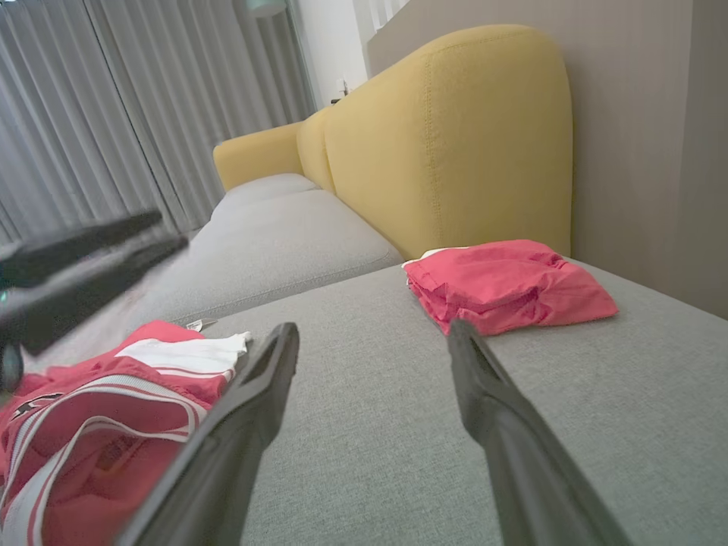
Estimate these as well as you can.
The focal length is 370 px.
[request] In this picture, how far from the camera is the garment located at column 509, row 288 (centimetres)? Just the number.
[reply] 32.0
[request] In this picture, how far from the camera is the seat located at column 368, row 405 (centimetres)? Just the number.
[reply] 27.1
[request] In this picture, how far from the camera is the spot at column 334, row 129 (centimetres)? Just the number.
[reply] 137.8
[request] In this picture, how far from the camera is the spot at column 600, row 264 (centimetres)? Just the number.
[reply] 73.5
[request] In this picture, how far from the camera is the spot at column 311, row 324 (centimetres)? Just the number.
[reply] 40.4
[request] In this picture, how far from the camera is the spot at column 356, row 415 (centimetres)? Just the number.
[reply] 26.4
